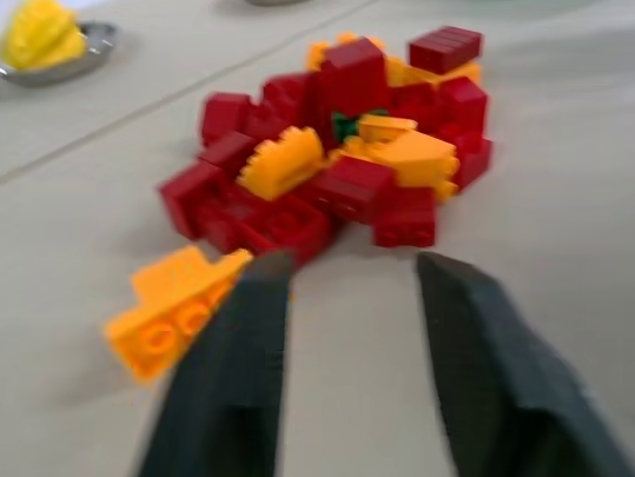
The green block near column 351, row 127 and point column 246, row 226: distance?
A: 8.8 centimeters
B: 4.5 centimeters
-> A
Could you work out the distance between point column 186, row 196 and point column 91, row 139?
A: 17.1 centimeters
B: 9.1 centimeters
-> A
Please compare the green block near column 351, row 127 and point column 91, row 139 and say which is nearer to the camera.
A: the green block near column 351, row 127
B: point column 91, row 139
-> A
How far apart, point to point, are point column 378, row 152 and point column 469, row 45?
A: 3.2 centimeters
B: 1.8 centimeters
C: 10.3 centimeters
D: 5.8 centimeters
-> C
